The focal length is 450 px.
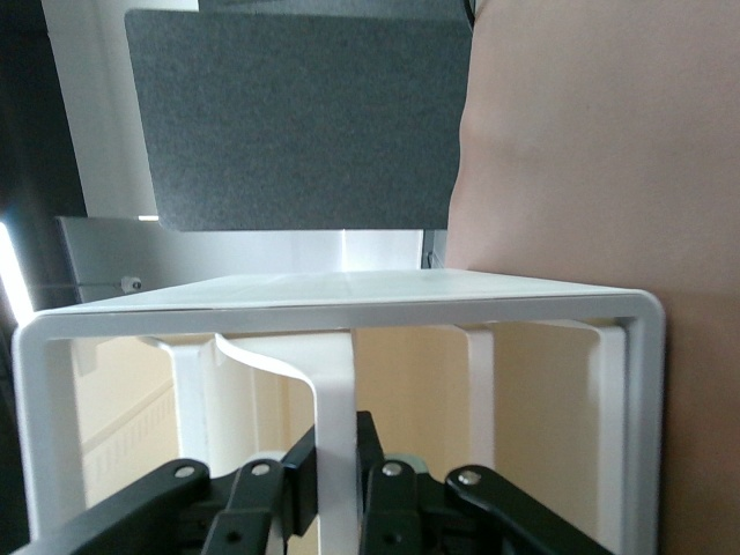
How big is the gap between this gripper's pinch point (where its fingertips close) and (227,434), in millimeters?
86

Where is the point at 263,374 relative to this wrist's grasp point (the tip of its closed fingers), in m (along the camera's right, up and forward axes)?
(-0.053, 0.010, 0.092)

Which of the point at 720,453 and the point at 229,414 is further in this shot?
the point at 229,414

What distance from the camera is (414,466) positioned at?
0.411 ft

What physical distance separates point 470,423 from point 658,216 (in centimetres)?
13.9

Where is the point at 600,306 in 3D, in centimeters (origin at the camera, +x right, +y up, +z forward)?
(10.6, -1.1, 20.7)

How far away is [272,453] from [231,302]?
0.073 metres

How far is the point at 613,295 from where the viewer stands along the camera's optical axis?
20.8 cm

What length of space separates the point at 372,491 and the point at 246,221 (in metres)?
2.718

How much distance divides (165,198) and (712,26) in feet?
9.052

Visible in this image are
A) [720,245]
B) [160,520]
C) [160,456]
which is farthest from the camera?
[160,456]

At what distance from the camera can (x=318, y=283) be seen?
31.1 cm

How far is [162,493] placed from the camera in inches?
4.05

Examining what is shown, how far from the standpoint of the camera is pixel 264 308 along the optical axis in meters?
0.192

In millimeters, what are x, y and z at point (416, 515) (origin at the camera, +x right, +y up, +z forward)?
(9, -49, 94)

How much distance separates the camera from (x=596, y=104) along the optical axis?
0.903ft

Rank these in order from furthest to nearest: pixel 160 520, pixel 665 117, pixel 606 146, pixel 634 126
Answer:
pixel 606 146 > pixel 634 126 > pixel 665 117 > pixel 160 520

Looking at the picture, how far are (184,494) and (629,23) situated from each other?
29.9 centimetres

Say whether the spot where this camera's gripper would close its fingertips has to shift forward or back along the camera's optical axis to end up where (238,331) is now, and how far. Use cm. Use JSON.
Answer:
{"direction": "forward", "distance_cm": 2.7}

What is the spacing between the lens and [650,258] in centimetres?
22.7

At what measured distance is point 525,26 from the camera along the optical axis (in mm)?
378

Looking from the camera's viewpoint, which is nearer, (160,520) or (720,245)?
(160,520)

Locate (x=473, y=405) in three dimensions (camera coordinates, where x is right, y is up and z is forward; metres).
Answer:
(0.048, -0.059, 0.215)

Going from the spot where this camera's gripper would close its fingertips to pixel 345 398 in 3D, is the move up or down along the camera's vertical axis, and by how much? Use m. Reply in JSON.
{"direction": "up", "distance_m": 0.028}

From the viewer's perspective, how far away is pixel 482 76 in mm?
488

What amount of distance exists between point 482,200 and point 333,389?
15.69 inches

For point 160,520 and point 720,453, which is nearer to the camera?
point 160,520
